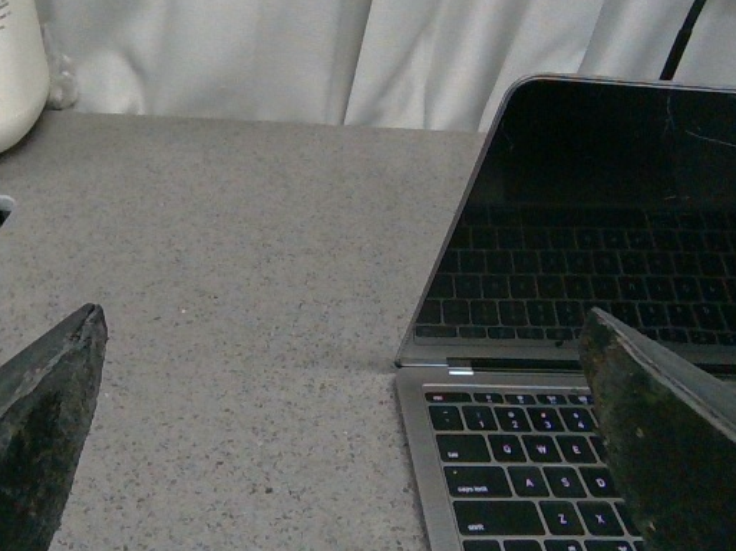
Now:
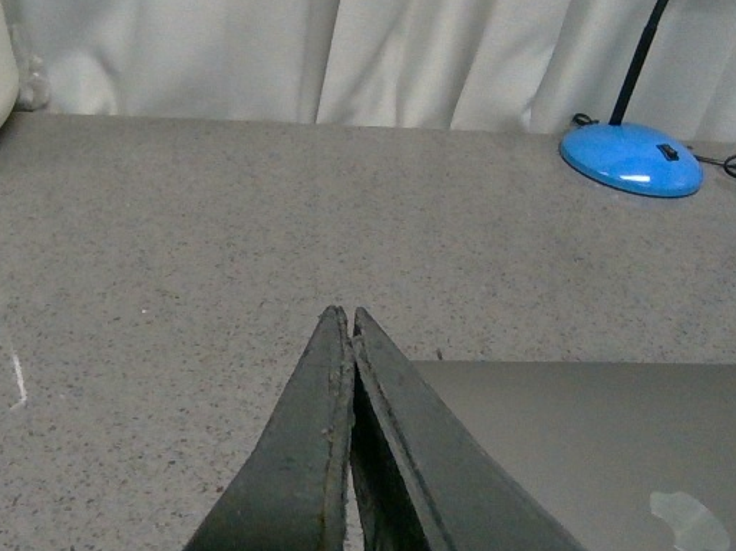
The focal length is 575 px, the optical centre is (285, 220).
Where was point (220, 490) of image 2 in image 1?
[269, 491]
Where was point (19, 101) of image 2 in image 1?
[49, 99]
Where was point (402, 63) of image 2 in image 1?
[431, 65]
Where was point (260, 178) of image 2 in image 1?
[291, 179]
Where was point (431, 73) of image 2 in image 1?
[460, 76]
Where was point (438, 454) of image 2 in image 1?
on the gripper
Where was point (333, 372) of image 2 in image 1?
on the gripper
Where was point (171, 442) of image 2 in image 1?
[218, 443]
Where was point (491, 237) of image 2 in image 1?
hidden
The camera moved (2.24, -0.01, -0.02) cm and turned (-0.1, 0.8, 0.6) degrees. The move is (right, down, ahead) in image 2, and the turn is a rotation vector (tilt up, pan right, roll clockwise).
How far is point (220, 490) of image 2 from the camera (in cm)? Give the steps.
Same point in image 1: (269, 491)
Lens distortion: small
With the camera's turn undone = (269, 491) rotated by (0.1, -0.8, -0.6) degrees = (264, 490)
Shift in x = 264 − 220 = 44 px
Pixels from centre = 264 − 285 = -21 px
Depth = (focal length × move right − pixels from centre × move ahead) / shift = (575 × 2.24 − (-21) × (-0.02)) / 44 = (1288 − 0.42) / 44 = 1287.58 / 44 = 29.3 cm
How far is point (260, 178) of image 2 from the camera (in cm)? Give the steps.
Same point in image 1: (291, 179)
Lens distortion: small
With the camera's turn undone = (291, 179) rotated by (0.1, -0.8, -0.6) degrees = (283, 178)
Shift in x = 283 − 260 = 23 px
Pixels from centre = 283 − 285 = -2 px
Depth = (focal length × move right − pixels from centre × move ahead) / shift = (575 × 2.24 − (-2) × (-0.02)) / 23 = (1288 − 0.04) / 23 = 1287.96 / 23 = 56.0 cm
